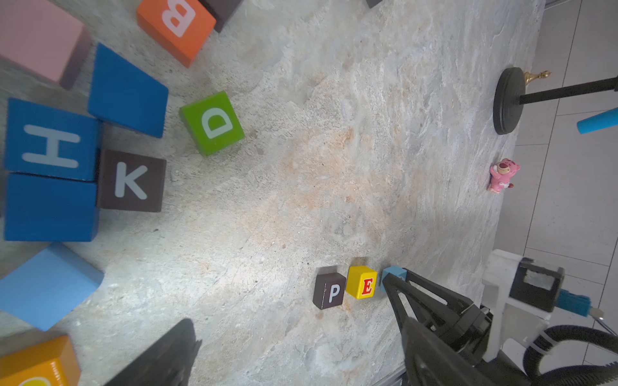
Would moving the cube at [52, 212] leftward in the camera view bring it horizontally closer to the green block at [209, 117]? Answer: no
When a scanner sweeps this picture from top to bottom, does it reach the green block at [209, 117] later than the cube at [52, 212]? Answer: no
If you removed whichever of the green block at [209, 117] or the cube at [52, 212] is further left in the image, which would remain? Answer: the green block
Seen through the back of a slide of this image, which side holds the blue block at [127, 102], right or left? Answer: right
